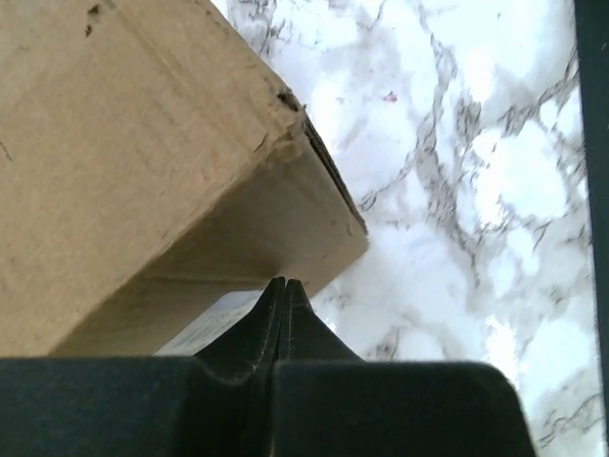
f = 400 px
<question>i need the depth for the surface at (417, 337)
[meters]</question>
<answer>0.232 m</answer>
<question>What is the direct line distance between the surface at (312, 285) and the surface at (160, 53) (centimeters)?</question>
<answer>15.5 cm</answer>
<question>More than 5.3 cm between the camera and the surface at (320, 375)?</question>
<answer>no</answer>
